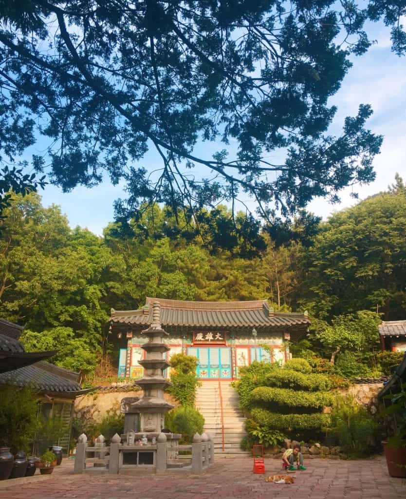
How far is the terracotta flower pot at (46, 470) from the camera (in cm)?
979.7
